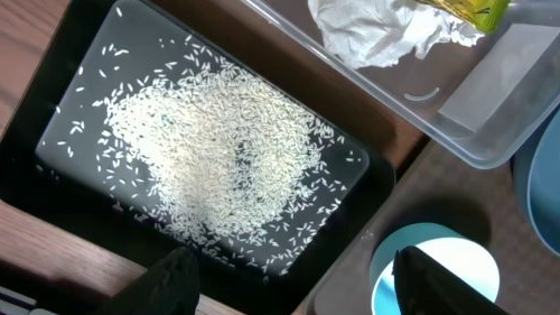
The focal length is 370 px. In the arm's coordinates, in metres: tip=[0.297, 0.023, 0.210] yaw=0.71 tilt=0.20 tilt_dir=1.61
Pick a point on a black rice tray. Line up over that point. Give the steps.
Black rice tray: pixel (70, 175)
Where the gripper would land: (258, 101)
Gap right in the picture ≈ -0.161 m
Gap up in the picture ≈ -0.062 m
Picture right, in the arm's axes = (cos(yaw), sin(yaw)) = (cos(0.71), sin(0.71)) = (0.758, 0.652)
Picture up, in the arm's axes = (-sin(yaw), cos(yaw)) = (-0.652, 0.758)
Move = gap right · picture right + gap up · picture up = -0.161 · (0.758, 0.652) + (-0.062) · (-0.652, 0.758) = (-0.082, -0.152) m
New position = tip + move = (0.297, 0.023) + (-0.082, -0.152) = (0.215, -0.129) m
Distance to move = √((-0.082)² + (-0.152)²) = 0.173 m
Lined up before the move (within 0.02 m)? 0.173 ≥ 0.02, so no
